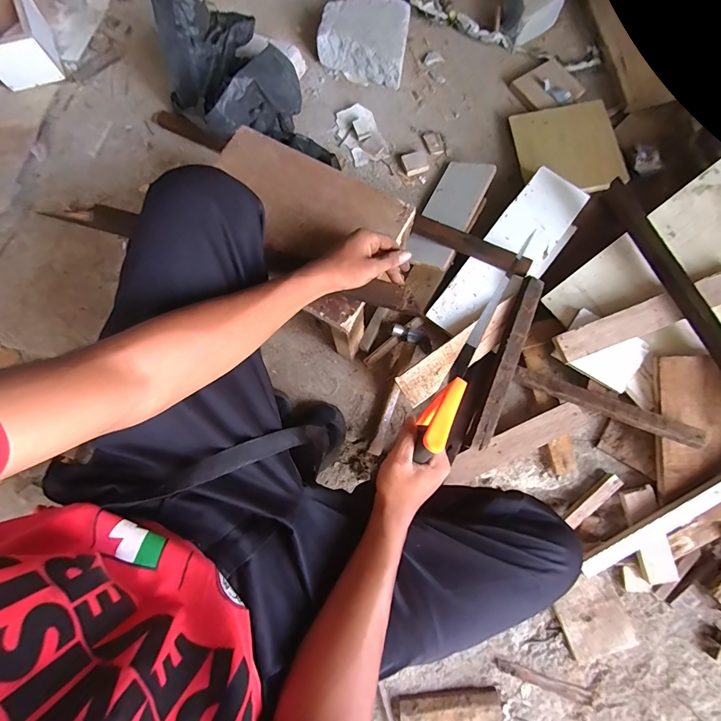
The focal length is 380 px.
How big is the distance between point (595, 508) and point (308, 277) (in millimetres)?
650

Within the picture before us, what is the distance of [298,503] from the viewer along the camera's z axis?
41.8 cm

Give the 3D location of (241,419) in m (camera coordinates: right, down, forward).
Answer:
(-0.143, 0.071, 0.452)

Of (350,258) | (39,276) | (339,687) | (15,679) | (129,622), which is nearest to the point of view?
(15,679)

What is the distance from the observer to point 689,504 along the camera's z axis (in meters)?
0.635

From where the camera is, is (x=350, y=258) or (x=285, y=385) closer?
(x=350, y=258)

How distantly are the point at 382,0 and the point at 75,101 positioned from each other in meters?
0.754

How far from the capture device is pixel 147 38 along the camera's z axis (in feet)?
2.986

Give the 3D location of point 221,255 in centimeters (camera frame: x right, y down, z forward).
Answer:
(-15.2, -11.4, 41.0)

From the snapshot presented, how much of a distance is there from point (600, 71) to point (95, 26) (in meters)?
1.209

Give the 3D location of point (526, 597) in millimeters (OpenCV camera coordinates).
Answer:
(197, 283, 449)

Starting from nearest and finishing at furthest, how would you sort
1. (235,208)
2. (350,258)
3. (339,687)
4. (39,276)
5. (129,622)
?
(129,622) < (339,687) < (235,208) < (350,258) < (39,276)

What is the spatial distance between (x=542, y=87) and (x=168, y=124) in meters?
0.862

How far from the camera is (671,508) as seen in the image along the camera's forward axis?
2.120 ft

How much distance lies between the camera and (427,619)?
41.6cm

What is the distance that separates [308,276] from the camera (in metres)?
0.447

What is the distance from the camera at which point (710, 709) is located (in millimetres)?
652

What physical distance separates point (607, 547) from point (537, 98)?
37.46 inches

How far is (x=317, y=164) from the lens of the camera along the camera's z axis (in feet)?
1.917

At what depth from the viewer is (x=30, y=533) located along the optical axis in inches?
12.62

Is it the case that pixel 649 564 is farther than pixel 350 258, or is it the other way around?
pixel 649 564

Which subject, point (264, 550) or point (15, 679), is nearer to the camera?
point (15, 679)

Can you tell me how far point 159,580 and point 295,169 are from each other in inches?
21.86
